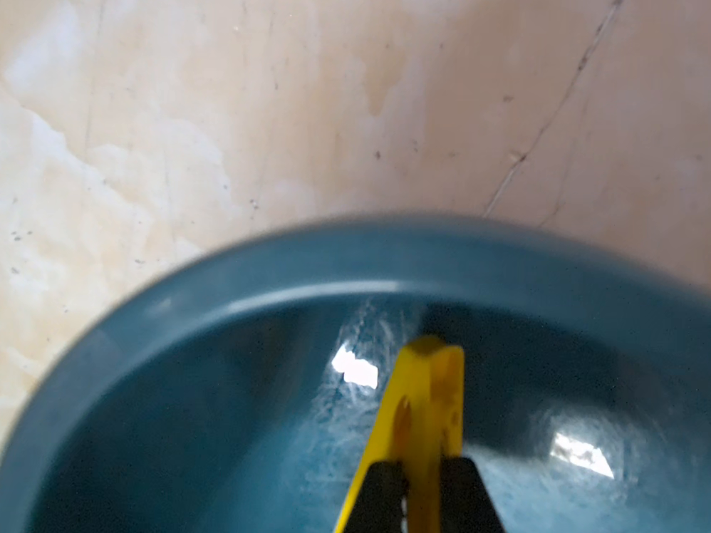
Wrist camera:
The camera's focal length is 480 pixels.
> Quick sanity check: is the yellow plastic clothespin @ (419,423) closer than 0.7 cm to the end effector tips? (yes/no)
No.
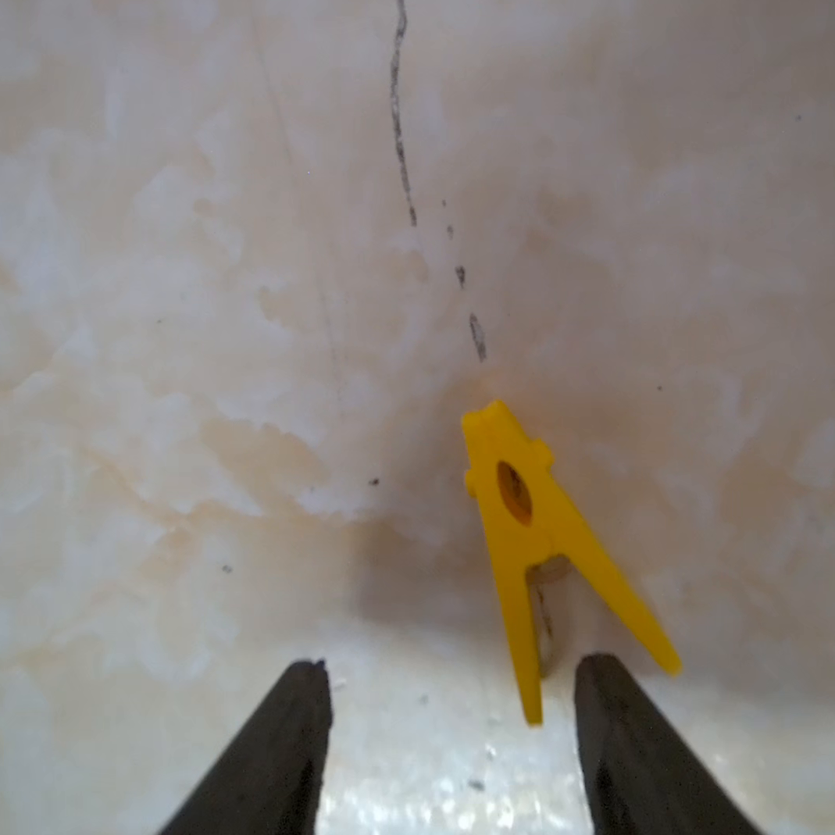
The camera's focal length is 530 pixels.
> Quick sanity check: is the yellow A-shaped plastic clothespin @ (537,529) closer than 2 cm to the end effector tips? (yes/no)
No.
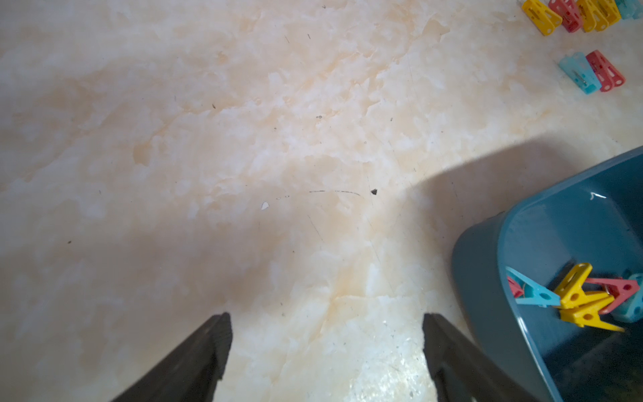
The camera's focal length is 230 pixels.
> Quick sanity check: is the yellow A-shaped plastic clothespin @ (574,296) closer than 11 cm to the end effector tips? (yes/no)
No.
